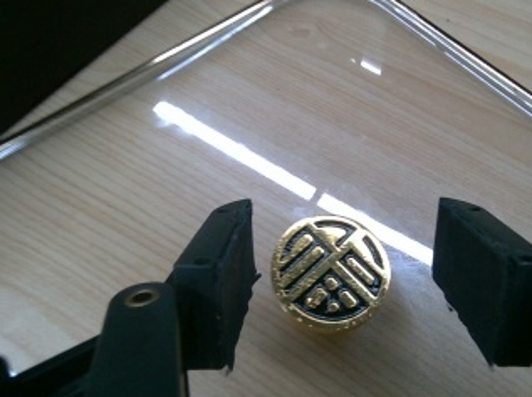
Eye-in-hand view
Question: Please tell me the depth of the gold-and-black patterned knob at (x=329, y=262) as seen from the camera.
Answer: 12.2 cm

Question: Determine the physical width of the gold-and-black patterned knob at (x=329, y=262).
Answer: 3.9 cm

